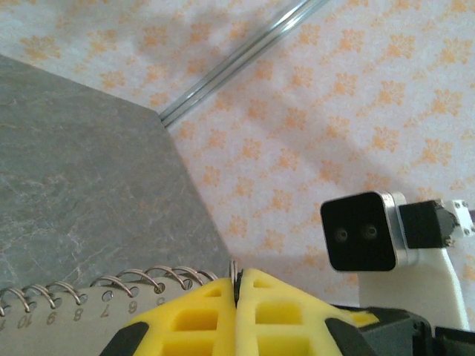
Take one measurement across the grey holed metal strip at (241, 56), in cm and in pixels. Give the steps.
Real size ≈ 4.1 cm
Edge pixels: (236, 50), (247, 64)
Size in pixels = √((247 − 236)² + (64 − 50)²) = 18 px
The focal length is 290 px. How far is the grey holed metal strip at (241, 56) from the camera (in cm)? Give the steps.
Depth = focal length × real size ÷ size in pixels = 290 × 4.1 ÷ 18 = 66.1 cm
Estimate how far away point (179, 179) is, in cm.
66.2
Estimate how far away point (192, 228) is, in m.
0.597
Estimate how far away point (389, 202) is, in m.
0.148
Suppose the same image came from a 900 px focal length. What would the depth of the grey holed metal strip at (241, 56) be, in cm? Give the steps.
Depth = focal length × real size ÷ size in pixels = 900 × 4.1 ÷ 18 = 205.0 cm
